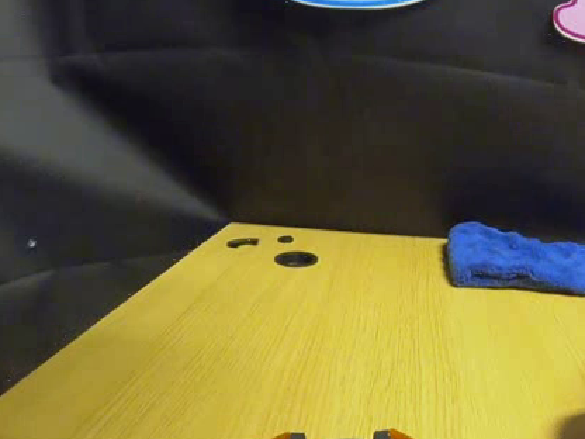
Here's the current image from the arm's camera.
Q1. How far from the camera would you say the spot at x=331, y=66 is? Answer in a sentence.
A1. The camera sees the spot at x=331, y=66 at a depth of 0.541 m.

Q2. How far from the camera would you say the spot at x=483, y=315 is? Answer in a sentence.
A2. The camera sees the spot at x=483, y=315 at a depth of 0.407 m.

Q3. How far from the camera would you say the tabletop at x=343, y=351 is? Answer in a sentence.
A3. The camera sees the tabletop at x=343, y=351 at a depth of 0.348 m.

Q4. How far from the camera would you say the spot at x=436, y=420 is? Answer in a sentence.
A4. The camera sees the spot at x=436, y=420 at a depth of 0.252 m.

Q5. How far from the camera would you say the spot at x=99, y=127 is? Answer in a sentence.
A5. The camera sees the spot at x=99, y=127 at a depth of 0.615 m.

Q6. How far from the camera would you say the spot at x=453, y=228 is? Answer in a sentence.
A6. The camera sees the spot at x=453, y=228 at a depth of 0.619 m.

